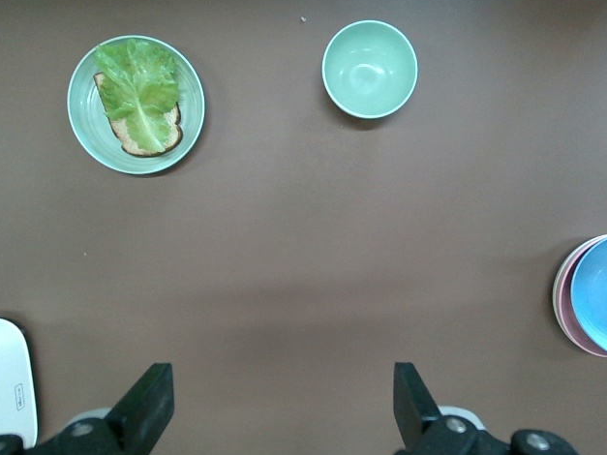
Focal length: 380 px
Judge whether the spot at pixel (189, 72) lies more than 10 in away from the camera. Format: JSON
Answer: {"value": true}
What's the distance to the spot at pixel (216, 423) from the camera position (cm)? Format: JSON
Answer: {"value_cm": 61.1}
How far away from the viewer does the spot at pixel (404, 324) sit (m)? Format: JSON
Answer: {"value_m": 0.602}
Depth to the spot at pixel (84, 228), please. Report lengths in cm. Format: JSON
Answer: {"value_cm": 58.6}
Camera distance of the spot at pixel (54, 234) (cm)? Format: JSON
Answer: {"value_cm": 58.6}
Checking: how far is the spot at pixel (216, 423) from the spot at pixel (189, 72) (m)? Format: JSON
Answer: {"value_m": 0.556}
